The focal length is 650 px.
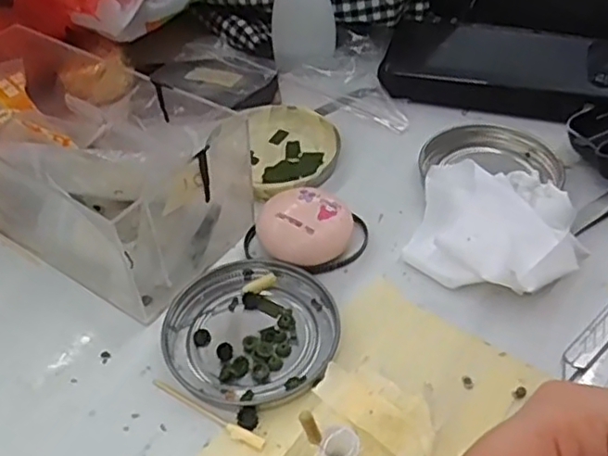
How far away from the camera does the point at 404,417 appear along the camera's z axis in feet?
0.770

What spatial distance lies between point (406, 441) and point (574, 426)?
70mm

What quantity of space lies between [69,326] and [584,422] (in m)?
0.233

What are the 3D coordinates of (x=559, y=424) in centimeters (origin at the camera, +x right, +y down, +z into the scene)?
(6.8, 5.3, 17.3)

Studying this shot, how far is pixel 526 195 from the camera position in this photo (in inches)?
12.89

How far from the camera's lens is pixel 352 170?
1.247 feet

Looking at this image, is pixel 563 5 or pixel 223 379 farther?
pixel 563 5

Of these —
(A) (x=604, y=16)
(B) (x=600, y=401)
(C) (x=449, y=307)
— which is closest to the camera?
(B) (x=600, y=401)

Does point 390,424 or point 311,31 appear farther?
point 311,31

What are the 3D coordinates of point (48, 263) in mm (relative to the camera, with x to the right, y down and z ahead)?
(-135, 19, 341)

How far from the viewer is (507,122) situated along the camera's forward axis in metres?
0.419

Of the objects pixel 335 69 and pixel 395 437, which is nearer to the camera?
pixel 395 437

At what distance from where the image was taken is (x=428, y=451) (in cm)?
22.3

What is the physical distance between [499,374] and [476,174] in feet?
0.366

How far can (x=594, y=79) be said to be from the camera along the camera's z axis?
40.1 cm

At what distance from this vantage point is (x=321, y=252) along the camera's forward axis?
32.0 centimetres

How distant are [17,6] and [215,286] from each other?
0.215m

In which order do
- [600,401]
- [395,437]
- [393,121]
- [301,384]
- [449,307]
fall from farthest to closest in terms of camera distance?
1. [393,121]
2. [449,307]
3. [301,384]
4. [395,437]
5. [600,401]

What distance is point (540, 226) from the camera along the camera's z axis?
0.311 metres

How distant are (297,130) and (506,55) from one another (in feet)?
0.475

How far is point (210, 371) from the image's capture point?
0.951ft

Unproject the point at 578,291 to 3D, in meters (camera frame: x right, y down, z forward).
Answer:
(0.134, 0.031, 0.315)

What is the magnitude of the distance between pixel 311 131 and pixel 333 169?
0.039m
